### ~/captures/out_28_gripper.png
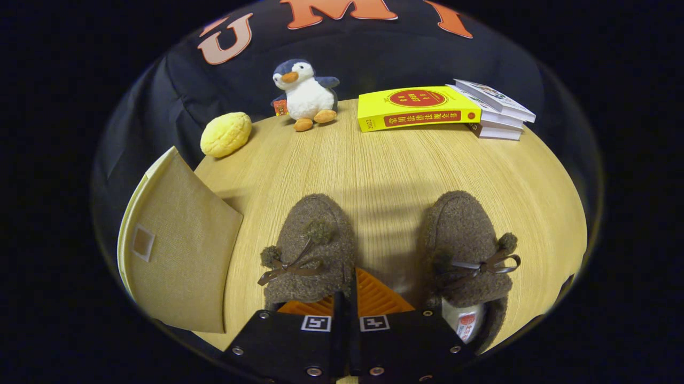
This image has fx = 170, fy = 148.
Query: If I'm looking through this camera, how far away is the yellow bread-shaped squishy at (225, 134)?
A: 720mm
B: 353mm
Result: B
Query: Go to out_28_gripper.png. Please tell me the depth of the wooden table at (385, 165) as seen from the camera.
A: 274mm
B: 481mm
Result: A
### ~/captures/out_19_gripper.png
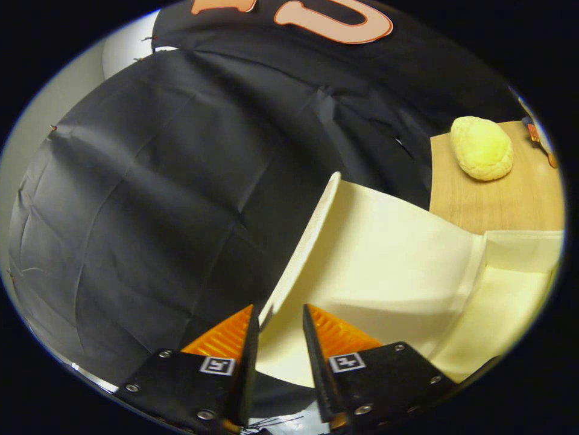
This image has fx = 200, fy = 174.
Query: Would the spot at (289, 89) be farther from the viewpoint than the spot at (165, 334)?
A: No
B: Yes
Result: B
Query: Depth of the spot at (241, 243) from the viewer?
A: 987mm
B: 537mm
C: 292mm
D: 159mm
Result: B
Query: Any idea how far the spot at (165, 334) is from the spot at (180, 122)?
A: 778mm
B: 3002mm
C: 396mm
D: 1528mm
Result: A
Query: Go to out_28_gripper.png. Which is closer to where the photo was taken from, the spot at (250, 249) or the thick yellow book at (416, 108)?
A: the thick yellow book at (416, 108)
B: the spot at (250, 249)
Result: B
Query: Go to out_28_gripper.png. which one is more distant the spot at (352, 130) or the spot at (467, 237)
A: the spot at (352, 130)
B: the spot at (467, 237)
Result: A
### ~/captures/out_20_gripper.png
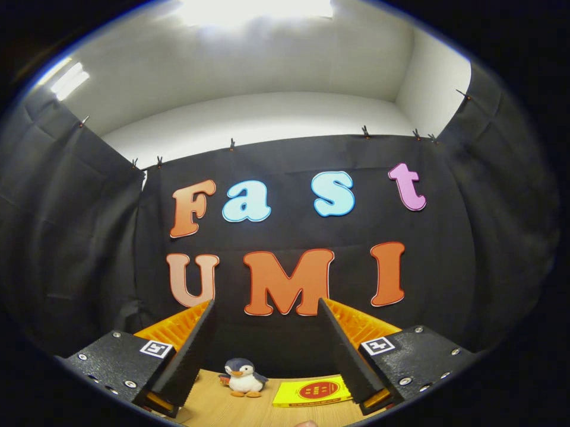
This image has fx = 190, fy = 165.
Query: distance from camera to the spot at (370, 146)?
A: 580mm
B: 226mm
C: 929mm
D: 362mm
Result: C
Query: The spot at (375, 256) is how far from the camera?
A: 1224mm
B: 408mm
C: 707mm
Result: C
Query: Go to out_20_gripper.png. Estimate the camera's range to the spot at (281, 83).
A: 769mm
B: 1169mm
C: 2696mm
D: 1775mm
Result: D
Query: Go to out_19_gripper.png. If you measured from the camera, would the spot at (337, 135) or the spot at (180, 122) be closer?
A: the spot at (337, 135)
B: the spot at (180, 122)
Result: B
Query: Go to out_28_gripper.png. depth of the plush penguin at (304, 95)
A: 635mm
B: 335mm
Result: B
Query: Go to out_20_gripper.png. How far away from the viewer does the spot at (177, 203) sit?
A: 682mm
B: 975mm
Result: B
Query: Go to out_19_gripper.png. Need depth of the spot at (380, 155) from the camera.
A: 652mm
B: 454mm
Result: A
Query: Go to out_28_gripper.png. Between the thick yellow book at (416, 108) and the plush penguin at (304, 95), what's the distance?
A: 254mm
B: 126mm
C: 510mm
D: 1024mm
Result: A
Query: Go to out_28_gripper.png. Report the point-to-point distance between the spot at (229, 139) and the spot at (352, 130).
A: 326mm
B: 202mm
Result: A
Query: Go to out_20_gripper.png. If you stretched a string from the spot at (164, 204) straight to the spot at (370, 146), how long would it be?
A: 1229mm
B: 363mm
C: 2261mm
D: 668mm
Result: A
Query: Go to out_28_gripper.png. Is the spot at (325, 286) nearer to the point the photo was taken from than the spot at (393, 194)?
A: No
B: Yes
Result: B
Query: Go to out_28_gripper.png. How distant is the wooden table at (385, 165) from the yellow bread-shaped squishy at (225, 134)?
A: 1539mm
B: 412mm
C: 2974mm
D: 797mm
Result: B
